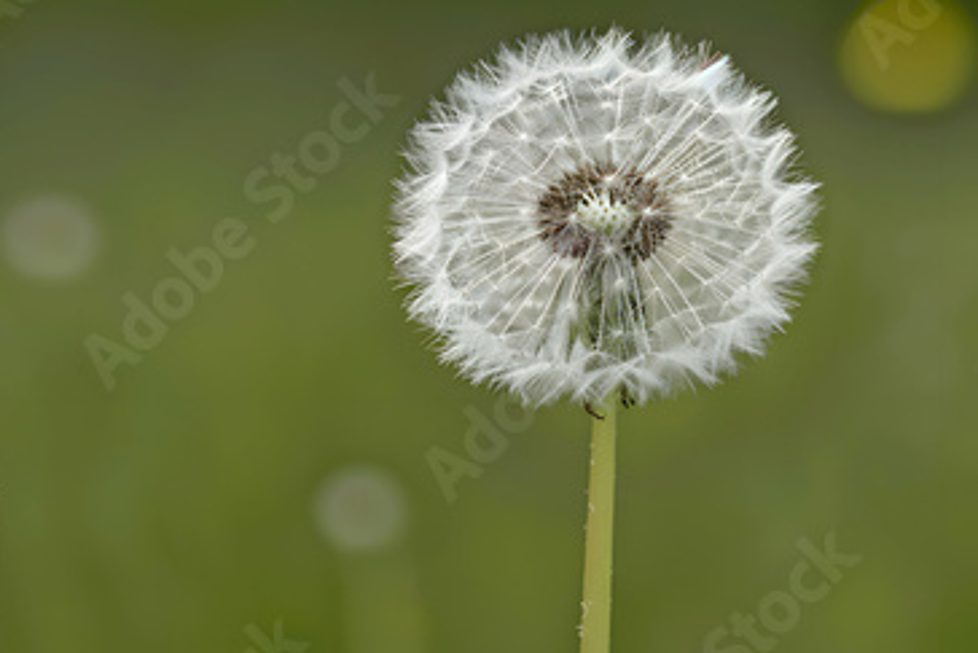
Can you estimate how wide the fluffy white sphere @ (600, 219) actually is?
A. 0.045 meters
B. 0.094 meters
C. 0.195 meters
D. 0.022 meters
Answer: A
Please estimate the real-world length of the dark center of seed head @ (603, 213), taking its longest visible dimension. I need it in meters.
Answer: 0.014 meters
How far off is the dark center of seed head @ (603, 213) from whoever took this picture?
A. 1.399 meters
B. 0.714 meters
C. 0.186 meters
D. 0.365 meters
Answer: C
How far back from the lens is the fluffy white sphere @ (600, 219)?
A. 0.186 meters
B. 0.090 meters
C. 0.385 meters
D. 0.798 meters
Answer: A
